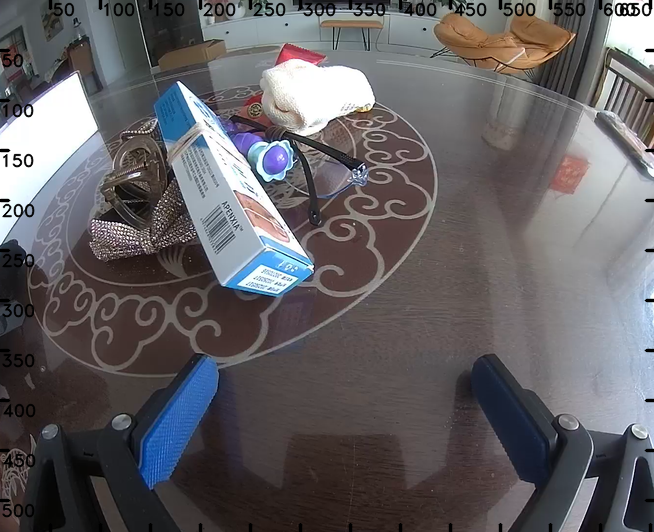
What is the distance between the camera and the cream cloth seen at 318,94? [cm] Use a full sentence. Relative to the camera, the cream cloth seen at 318,94 sits at a depth of 19.1 cm.
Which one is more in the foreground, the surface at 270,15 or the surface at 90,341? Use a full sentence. When the surface at 270,15 and the surface at 90,341 are compared by distance to the camera, the closer is the surface at 90,341.
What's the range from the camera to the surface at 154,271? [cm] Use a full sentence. Measured from the camera, the surface at 154,271 is 15.1 cm away.
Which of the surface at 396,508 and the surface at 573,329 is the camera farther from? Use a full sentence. From the camera's viewpoint, the farther of the surface at 396,508 and the surface at 573,329 is the surface at 573,329.
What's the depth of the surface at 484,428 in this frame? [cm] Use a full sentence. The image puts the surface at 484,428 at a depth of 9.6 cm.
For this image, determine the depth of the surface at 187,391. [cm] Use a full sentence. Seen from the camera, the surface at 187,391 lies at a depth of 8.2 cm.
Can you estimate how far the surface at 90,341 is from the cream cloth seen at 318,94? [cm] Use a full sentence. The real-world distance between the cream cloth seen at 318,94 and the surface at 90,341 is approximately 21.6 cm.
